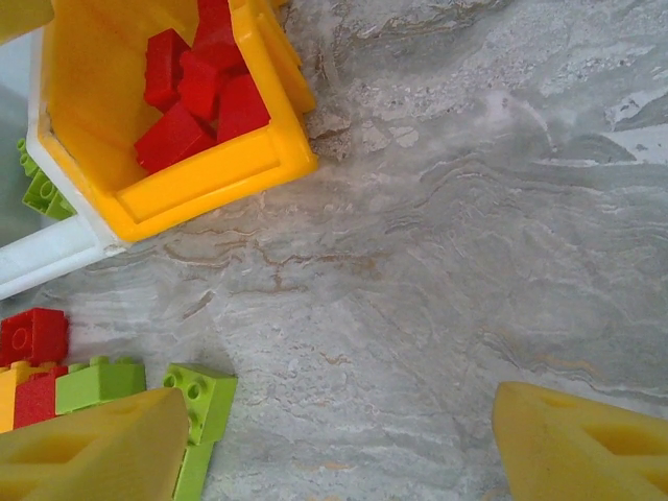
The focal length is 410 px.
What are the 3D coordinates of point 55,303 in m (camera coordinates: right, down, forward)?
(-0.194, 0.036, 0.280)

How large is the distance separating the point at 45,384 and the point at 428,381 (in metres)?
0.205

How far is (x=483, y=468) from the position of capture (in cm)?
16.3

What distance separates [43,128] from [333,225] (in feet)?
0.490

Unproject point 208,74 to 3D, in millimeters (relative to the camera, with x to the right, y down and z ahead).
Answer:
(-66, -91, 209)

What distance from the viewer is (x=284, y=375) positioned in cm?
20.5

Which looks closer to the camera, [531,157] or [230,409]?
[531,157]

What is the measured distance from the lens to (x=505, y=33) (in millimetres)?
207

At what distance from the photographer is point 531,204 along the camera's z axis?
18.2cm

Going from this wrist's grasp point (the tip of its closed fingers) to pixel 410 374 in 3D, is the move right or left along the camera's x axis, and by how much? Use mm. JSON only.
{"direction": "right", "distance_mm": 33}

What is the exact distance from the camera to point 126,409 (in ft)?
0.261

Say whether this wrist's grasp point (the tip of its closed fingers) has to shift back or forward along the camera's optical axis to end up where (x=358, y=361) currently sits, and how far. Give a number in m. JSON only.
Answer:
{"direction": "forward", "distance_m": 0.099}

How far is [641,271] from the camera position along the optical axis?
0.160m

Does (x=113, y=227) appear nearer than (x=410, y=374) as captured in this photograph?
No

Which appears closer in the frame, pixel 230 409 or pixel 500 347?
pixel 500 347

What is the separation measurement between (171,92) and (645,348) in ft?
0.876

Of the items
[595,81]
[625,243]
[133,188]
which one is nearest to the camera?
[625,243]

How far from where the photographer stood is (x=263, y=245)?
0.229 meters

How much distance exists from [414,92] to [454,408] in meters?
0.159

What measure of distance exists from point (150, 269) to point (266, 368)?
105mm

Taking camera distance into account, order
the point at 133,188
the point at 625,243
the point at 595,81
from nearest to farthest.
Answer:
the point at 625,243 < the point at 595,81 < the point at 133,188

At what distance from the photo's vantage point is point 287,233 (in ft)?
0.738

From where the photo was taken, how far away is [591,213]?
172 millimetres

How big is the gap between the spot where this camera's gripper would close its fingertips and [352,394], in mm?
102

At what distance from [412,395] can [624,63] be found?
6.97 inches

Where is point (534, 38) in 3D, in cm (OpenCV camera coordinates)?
(9.9, -10.6, 20.0)

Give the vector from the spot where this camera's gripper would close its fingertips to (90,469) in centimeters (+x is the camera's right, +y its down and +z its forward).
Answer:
(-3.8, -0.3, -3.3)
